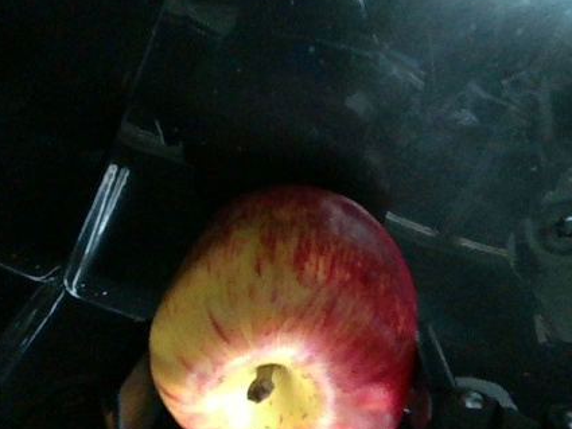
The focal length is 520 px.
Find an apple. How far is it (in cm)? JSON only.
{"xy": [283, 331], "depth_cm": 11.7}
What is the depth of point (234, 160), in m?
0.161
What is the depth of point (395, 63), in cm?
14.6
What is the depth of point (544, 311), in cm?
18.9
